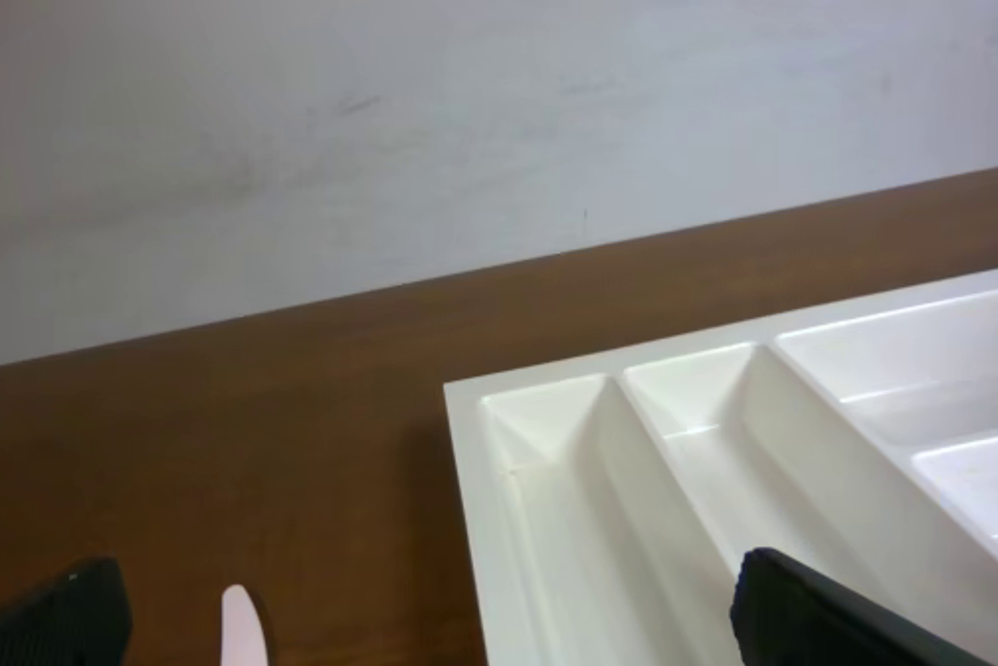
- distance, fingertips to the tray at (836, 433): 26 cm
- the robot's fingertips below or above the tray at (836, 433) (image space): below
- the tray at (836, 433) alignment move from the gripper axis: right by 18 cm, down by 8 cm
